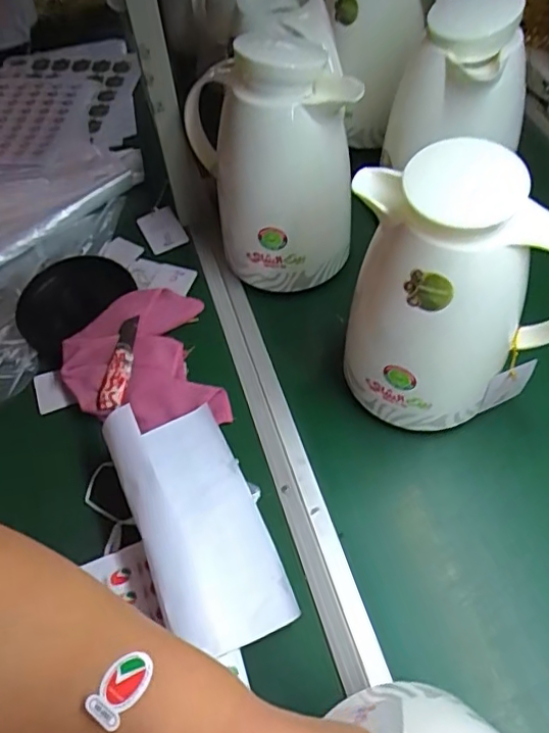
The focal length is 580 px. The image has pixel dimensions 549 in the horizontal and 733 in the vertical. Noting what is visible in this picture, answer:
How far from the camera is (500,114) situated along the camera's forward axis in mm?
623

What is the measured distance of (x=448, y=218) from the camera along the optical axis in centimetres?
42.5

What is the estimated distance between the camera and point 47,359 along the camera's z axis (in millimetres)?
668

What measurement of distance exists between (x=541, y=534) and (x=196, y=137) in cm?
56.6

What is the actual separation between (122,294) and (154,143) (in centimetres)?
26.5

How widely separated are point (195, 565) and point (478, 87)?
543 mm

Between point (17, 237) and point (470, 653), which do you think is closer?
point (470, 653)

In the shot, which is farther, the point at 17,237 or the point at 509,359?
the point at 17,237

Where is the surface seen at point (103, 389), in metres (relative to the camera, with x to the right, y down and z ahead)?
(-0.181, 0.024, 0.609)

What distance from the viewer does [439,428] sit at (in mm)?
583

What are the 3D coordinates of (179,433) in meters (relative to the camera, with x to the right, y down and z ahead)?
(-0.100, 0.070, 0.603)

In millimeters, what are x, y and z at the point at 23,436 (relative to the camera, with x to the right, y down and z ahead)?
(-280, 78, 642)

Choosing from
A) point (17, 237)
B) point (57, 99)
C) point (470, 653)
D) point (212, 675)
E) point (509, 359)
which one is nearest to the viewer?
point (212, 675)

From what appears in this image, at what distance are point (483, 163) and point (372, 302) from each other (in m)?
0.155

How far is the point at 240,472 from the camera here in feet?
1.880

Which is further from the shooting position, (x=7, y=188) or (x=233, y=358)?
(x=7, y=188)

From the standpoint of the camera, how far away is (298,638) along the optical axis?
49.5cm

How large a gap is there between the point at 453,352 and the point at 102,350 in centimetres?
37.1

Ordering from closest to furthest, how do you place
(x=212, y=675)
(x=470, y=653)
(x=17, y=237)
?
(x=212, y=675) < (x=470, y=653) < (x=17, y=237)

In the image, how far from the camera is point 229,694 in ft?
0.827

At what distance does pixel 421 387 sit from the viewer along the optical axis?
53.4 centimetres

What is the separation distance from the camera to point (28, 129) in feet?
2.992

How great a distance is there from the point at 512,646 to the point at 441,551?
0.306 feet
